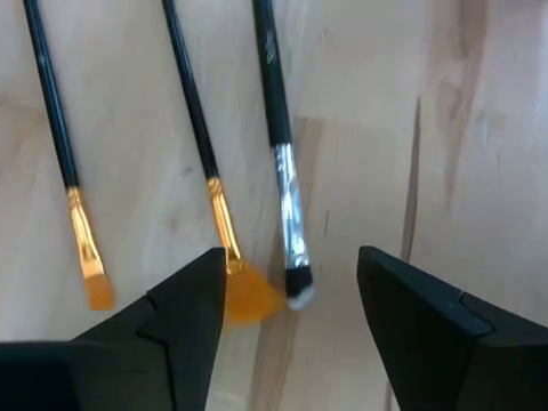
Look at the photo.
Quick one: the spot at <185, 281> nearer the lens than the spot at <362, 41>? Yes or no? Yes.
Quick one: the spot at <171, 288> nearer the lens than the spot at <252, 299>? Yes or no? Yes.
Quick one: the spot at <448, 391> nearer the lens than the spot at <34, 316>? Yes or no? Yes.
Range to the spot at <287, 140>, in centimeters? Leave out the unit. 13.3
